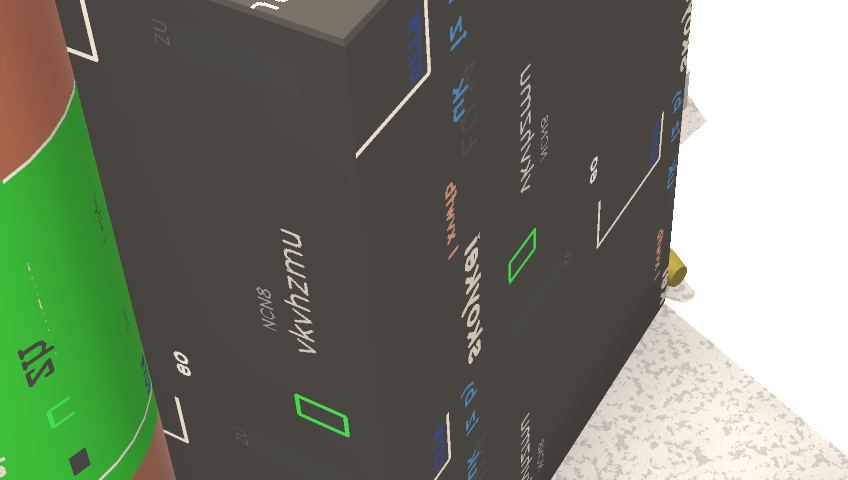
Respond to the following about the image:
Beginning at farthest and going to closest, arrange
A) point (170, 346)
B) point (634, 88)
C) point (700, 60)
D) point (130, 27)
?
point (700, 60), point (634, 88), point (170, 346), point (130, 27)

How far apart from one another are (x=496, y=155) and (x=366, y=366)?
5.3 centimetres

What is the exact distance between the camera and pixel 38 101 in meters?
0.340

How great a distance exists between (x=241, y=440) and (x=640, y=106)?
5.28 inches

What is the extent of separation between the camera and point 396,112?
295mm

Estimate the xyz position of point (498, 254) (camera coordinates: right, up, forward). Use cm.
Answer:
(1.7, -0.3, 36.7)

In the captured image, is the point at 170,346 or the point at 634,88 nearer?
the point at 170,346

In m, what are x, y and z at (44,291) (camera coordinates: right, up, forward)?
(-0.084, -0.011, 0.364)

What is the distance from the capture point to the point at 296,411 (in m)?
0.355

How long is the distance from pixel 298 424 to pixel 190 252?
0.049 metres

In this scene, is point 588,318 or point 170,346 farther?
point 588,318

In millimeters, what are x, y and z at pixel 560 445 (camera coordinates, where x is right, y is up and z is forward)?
(39, -58, 464)

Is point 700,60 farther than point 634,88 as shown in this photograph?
Yes

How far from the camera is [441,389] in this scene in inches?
14.33

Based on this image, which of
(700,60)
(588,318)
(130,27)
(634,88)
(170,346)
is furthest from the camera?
(700,60)

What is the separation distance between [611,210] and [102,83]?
6.42 inches

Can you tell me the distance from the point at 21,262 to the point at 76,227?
1.8cm

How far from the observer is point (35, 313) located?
36.5cm

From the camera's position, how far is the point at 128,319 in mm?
408

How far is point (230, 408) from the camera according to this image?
37.0cm

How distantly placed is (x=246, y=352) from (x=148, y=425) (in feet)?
0.298

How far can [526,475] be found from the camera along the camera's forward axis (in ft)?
1.459

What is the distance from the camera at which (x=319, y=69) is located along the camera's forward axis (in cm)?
27.6
